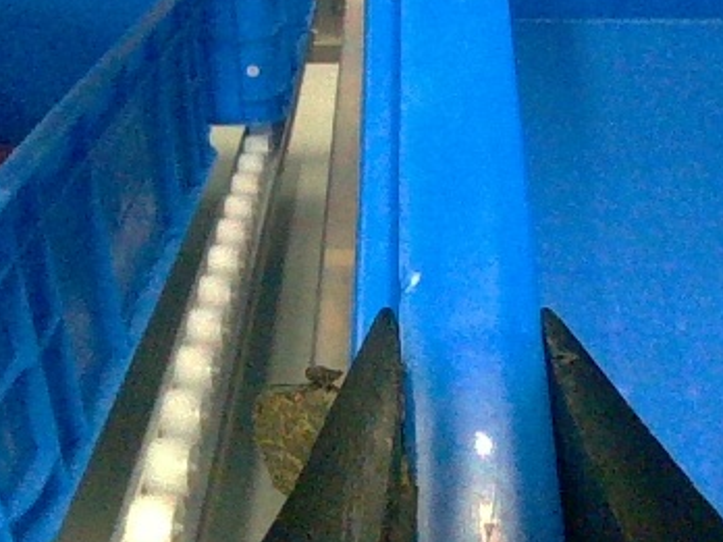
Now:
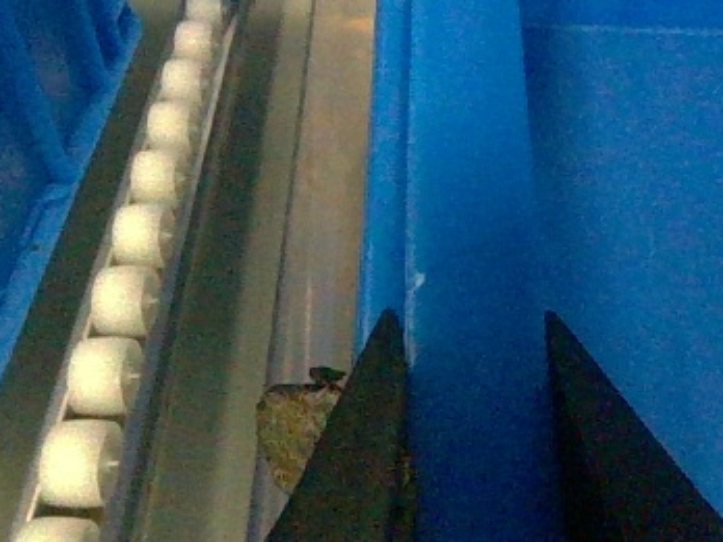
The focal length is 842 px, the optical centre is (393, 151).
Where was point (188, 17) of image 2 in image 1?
[246, 151]
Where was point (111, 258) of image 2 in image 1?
[207, 276]
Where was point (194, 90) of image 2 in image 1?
[253, 191]
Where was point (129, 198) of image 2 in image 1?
[216, 246]
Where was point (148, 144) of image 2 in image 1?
[224, 221]
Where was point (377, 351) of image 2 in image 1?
on the gripper
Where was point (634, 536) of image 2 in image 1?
on the gripper
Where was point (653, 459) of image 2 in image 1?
on the gripper
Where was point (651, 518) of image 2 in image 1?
on the gripper
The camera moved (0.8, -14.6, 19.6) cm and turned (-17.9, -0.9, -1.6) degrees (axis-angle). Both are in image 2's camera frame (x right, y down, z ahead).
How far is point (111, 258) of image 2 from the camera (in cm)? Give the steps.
In image 1: (207, 276)
Lens distortion: small
With the camera's turn undone = (207, 276) rotated by (17.9, 0.9, 1.6) degrees = (221, 6)
Disparity in y = 6 − 258 = -252 px
Pixels from centre = 6 − 151 = -145 px
Depth = (focal length × move down − pixels from centre × move ahead) ÷ disparity = (842 × (-14.6) − (-145) × 19.6) ÷ (-252) = (-12293.2 − (-2842)) ÷ (-252) = -9451.2 ÷ (-252) = 37.5 cm
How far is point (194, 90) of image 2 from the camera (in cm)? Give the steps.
In image 1: (253, 191)
Lens distortion: small
With the camera's turn undone = (253, 191) rotated by (17.9, 0.9, 1.6) degrees = (265, -81)
Disparity in y = -81 − 90 = -171 px
Pixels from centre = -81 − 151 = -232 px
Depth = (focal length × move down − pixels from centre × move ahead) ÷ disparity = (842 × (-14.6) − (-232) × 19.6) ÷ (-171) = (-12293.2 − (-4547.2)) ÷ (-171) = -7746 ÷ (-171) = 45.3 cm
